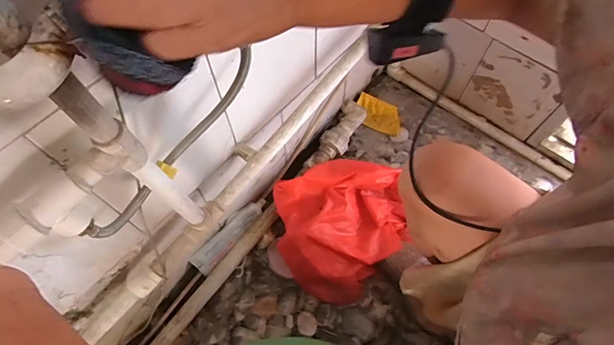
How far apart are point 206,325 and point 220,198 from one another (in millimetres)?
330

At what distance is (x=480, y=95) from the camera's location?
0.958m

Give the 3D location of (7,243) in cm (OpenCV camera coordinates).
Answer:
(-25.8, 6.1, 35.1)

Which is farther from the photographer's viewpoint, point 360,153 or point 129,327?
point 360,153

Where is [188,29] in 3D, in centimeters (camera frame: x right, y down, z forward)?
(-8.1, -9.7, 27.7)

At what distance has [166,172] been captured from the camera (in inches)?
19.65

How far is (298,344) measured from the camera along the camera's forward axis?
2.161 feet

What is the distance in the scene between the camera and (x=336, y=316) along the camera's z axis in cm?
84.0

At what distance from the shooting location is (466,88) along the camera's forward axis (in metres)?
0.971

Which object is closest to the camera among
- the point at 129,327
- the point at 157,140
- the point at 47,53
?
the point at 47,53

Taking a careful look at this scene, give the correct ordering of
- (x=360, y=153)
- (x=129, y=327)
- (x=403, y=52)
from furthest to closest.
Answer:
(x=360, y=153), (x=129, y=327), (x=403, y=52)

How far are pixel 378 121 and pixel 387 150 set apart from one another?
0.266ft

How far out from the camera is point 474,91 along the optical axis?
96.1cm

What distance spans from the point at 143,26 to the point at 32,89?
0.080 meters

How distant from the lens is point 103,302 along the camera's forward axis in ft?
2.137

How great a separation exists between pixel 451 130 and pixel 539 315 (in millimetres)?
808

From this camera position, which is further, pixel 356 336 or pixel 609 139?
pixel 356 336

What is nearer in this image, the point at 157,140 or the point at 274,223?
the point at 157,140

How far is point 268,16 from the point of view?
0.305 metres

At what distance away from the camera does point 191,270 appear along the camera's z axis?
2.794ft

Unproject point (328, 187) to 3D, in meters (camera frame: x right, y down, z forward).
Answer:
(0.044, 0.032, 0.851)

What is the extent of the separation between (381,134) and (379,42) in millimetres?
657

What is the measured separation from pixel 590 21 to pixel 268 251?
2.364ft
